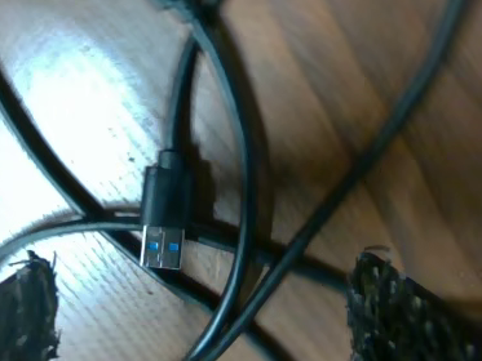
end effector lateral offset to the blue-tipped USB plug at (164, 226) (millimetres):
left: 9
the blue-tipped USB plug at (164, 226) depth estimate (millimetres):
127
